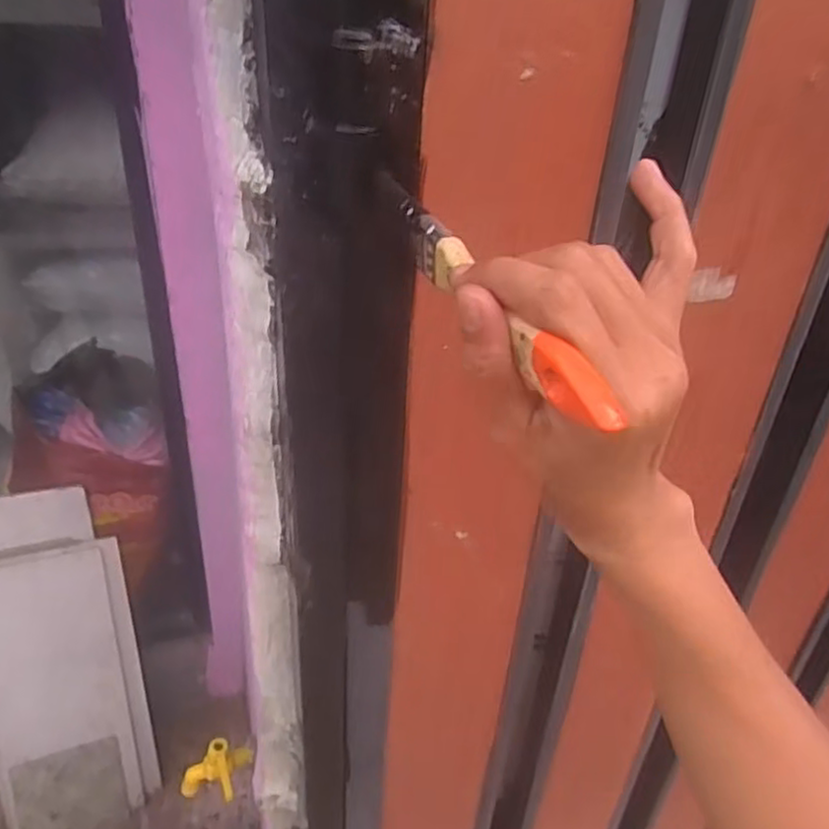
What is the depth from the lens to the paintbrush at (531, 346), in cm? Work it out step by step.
Edge pixels: (380, 193), (626, 424)
Physical size across the line of sight ≈ 11.9 cm
Apparent size = √((626 − 380)² + (424 − 193)²) = 337 px
Focal length ≈ 690 px
Depth = focal length × physical size ÷ apparent size = 690 × 11.9 ÷ 337 = 24.4 cm
